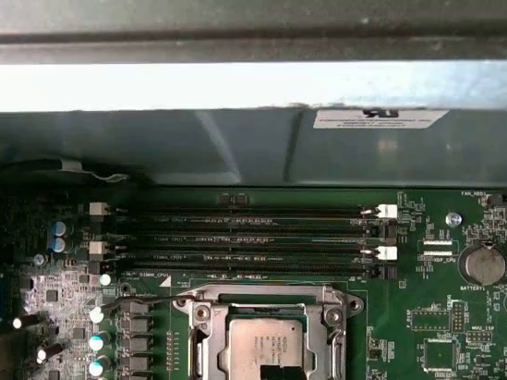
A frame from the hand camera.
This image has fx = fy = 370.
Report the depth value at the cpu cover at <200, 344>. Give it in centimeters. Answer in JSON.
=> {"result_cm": 19.4}
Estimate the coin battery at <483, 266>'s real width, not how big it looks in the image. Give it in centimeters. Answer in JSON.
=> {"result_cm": 2.3}
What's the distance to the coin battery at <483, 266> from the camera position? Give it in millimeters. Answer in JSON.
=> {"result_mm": 188}
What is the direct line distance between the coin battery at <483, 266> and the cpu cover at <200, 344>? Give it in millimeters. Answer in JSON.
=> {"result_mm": 153}
